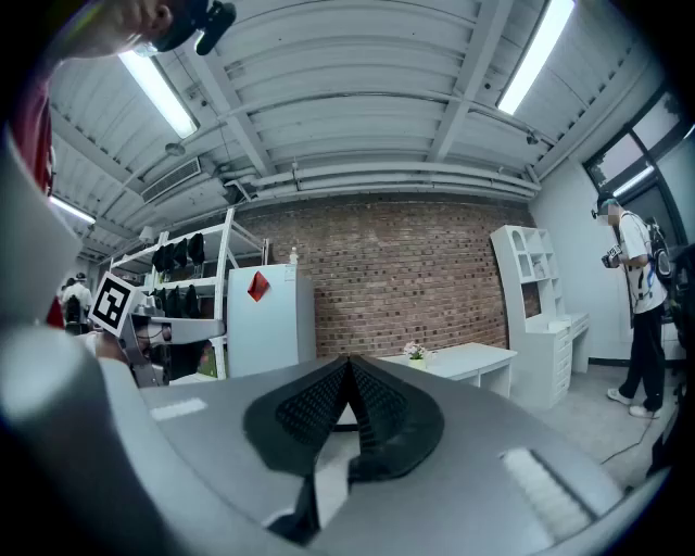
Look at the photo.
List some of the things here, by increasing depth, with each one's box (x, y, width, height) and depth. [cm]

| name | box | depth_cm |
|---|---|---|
| white desk | [381, 343, 136, 56] | 82.4 |
| white refrigerator | [227, 264, 89, 114] | 91.5 |
| red cloth | [248, 271, 21, 31] | 96.7 |
| white metal rack | [111, 207, 158, 172] | 102.8 |

